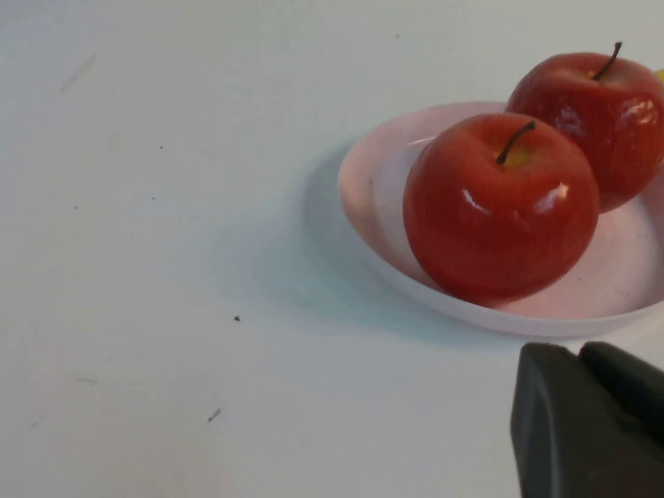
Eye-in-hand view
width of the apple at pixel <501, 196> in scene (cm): 7.6
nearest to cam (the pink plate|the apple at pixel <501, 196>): apple
